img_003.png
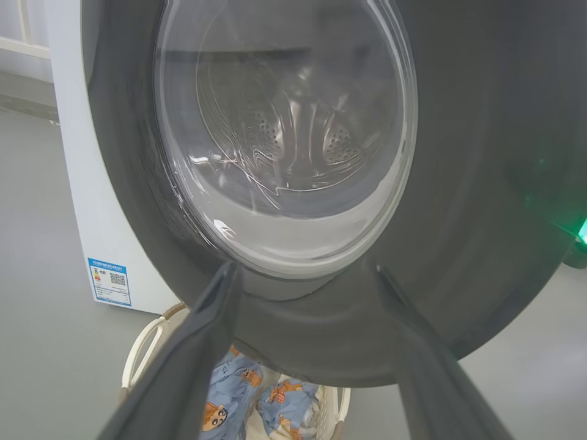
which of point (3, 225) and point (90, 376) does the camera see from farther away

Point (3, 225)

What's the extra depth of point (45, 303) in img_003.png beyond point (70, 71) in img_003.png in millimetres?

Approximately 226 millimeters

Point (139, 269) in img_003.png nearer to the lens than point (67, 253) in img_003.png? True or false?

True

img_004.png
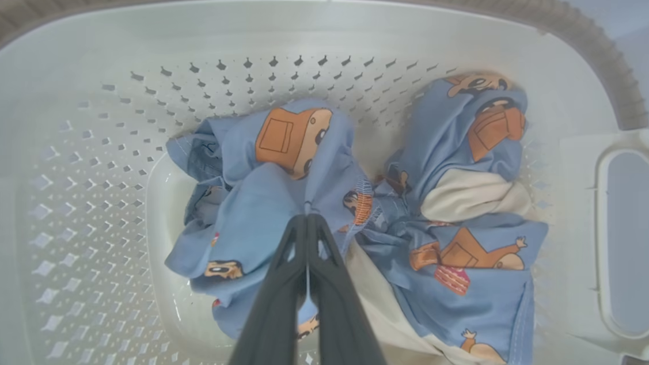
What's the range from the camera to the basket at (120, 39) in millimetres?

Approximately 93 millimeters

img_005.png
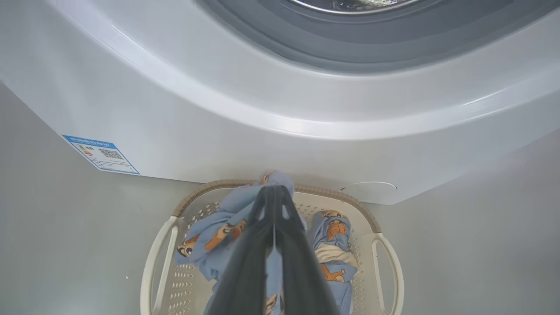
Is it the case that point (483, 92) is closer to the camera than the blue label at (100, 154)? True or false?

True

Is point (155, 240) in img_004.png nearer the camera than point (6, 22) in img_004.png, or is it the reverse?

Point (6, 22) in img_004.png

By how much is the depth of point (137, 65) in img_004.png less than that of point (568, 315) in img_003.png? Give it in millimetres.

830 millimeters

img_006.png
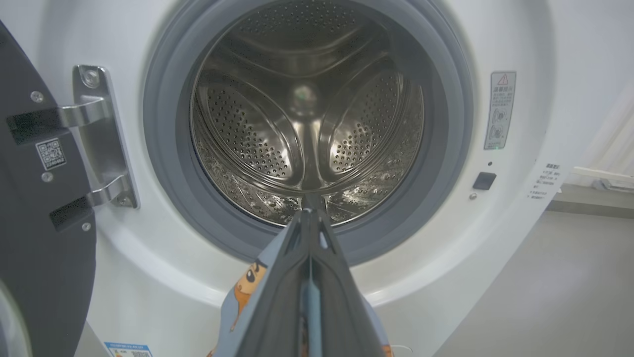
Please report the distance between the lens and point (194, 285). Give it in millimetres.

Approximately 312 millimeters

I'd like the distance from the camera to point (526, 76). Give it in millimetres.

Approximately 221 millimeters

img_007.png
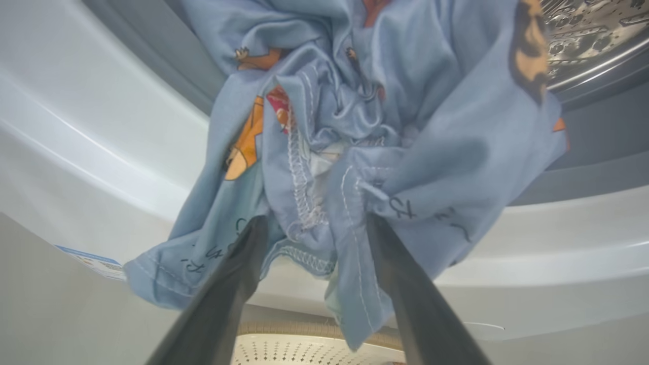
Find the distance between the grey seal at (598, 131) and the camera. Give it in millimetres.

Approximately 114 millimeters

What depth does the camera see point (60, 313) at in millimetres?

Approximately 305 millimeters

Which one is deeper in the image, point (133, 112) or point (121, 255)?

Point (121, 255)

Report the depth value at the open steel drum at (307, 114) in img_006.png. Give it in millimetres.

Approximately 523 millimeters

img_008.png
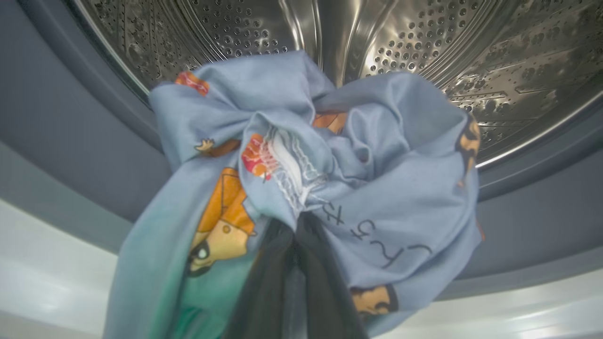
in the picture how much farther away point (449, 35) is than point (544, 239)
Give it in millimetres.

Approximately 195 millimeters

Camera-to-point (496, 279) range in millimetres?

Approximately 123 millimeters

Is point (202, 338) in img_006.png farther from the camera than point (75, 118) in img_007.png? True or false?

True

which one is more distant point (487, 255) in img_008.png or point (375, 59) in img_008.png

Point (375, 59) in img_008.png

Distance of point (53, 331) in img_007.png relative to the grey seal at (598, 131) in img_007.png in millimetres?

Approximately 553 millimeters

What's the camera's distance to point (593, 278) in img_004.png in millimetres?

Approximately 149 millimeters

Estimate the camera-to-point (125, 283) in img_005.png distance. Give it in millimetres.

Approximately 316 millimeters

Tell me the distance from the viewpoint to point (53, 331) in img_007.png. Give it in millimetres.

Approximately 293 millimeters

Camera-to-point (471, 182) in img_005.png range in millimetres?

Approximately 608 millimeters

